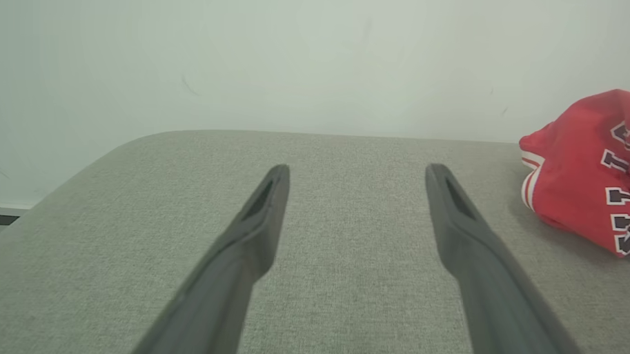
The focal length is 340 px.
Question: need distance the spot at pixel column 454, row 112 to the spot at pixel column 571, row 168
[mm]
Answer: 382 mm

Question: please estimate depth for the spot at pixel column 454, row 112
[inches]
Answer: 23.5 in

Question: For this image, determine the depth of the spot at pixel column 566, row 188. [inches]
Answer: 9.4 in

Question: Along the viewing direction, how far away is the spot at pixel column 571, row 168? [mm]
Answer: 238 mm

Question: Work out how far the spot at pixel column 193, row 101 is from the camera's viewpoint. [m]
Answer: 0.644 m

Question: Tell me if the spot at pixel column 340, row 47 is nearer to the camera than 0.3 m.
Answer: No

